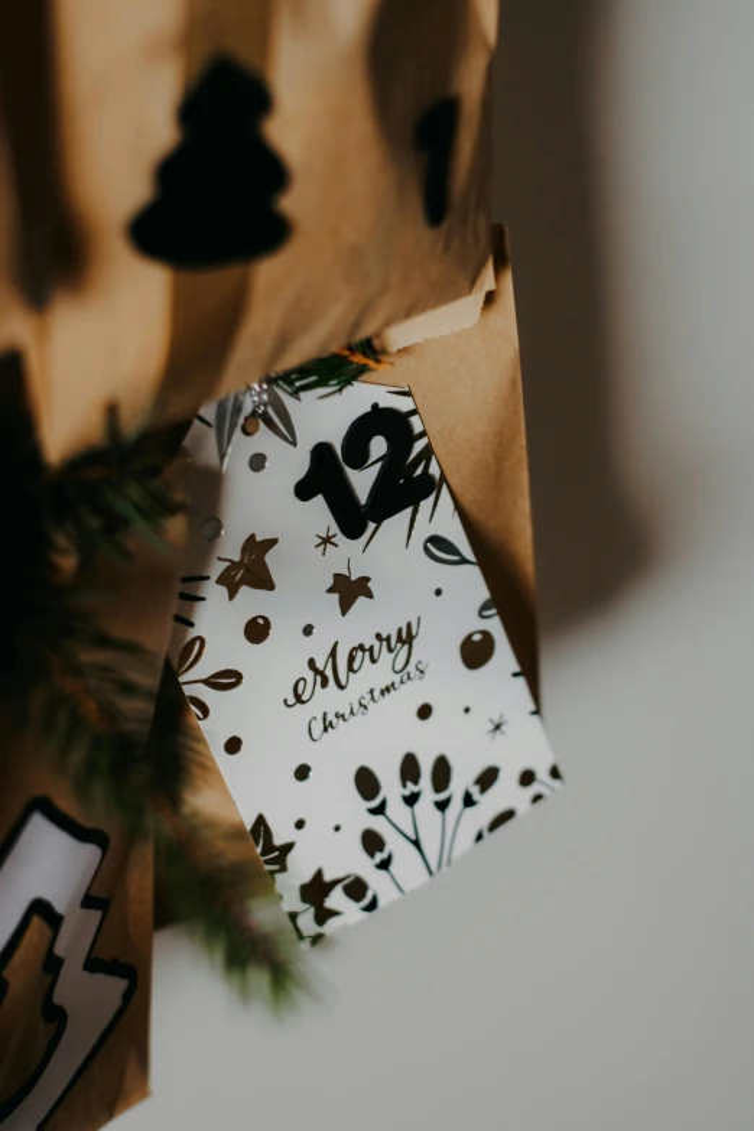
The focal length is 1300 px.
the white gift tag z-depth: 29.2 cm
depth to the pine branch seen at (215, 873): 25.9 cm
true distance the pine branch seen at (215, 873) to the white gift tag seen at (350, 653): 5.9 cm
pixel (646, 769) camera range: 39.2 cm
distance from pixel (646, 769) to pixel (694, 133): 18.3 cm
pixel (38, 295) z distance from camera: 20.6 cm
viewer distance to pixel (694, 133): 31.9 cm
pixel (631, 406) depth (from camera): 34.4 cm
